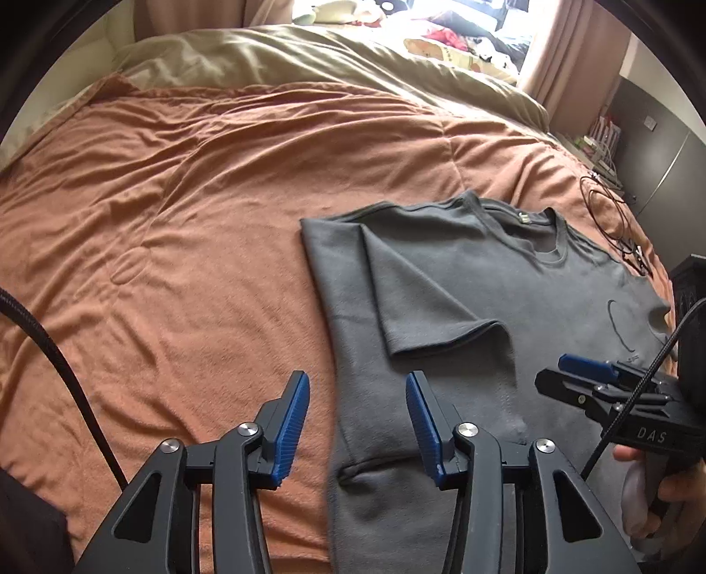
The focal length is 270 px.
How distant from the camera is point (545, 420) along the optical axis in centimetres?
17.1

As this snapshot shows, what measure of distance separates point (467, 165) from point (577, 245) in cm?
22.0

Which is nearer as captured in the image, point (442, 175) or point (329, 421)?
point (329, 421)

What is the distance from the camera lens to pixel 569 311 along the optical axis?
0.791 ft

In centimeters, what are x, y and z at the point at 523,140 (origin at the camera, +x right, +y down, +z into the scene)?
(38.8, -38.3, 45.0)

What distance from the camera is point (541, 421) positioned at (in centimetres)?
17.0

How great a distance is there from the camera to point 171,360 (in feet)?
0.54

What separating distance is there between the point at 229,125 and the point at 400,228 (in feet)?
0.99

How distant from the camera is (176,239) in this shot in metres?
0.22

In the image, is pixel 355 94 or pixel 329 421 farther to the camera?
pixel 355 94

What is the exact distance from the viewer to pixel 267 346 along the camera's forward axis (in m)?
0.19

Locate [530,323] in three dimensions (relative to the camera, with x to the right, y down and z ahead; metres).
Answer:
(0.168, 0.016, 0.222)

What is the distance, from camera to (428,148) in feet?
1.09

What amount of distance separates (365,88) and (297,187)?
0.35 meters

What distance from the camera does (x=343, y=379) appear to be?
174mm

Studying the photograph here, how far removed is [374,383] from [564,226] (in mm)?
387

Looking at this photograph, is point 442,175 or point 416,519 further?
point 442,175

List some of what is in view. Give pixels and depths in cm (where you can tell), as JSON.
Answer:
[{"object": "rumpled rust-orange bedspread", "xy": [177, 221], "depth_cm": 23.8}, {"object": "dark grey cotton T-shirt", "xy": [477, 309], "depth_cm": 22.1}, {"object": "black cable", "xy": [618, 217]}]
